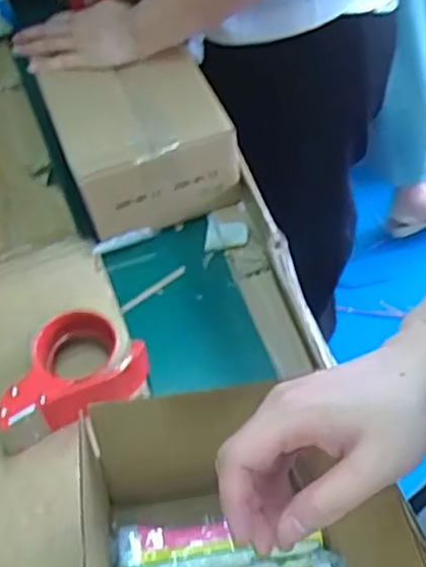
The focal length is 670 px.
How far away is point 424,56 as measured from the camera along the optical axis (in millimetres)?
1210

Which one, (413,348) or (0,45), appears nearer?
(413,348)

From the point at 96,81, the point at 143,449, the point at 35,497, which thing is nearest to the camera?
the point at 143,449

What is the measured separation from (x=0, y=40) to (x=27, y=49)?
20.6 centimetres

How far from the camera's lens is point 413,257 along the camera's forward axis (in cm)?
155.2

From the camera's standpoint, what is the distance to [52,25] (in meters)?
0.781

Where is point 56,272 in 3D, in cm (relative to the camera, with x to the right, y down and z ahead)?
(-17.0, -1.1, 73.3)

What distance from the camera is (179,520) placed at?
58.7 centimetres

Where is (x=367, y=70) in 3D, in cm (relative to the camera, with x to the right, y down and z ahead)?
(20.9, -28.7, 89.4)

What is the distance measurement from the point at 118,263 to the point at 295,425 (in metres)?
0.459

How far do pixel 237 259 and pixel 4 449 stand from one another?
0.307 metres

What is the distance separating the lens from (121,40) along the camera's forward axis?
787mm

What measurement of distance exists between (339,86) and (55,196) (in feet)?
1.322

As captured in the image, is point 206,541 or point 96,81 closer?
point 206,541

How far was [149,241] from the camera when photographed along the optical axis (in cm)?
76.2

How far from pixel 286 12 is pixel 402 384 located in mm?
537

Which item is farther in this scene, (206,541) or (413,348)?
(206,541)

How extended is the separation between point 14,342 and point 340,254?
2.396 feet

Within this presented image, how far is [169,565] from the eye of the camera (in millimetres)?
506

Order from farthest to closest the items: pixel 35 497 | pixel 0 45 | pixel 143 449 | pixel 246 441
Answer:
pixel 0 45 > pixel 35 497 > pixel 143 449 > pixel 246 441

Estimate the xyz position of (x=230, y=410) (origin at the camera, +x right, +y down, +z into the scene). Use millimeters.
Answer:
(12, 89, 469)

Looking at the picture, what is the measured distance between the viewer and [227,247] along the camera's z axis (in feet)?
2.457

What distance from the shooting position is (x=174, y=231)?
2.525 ft
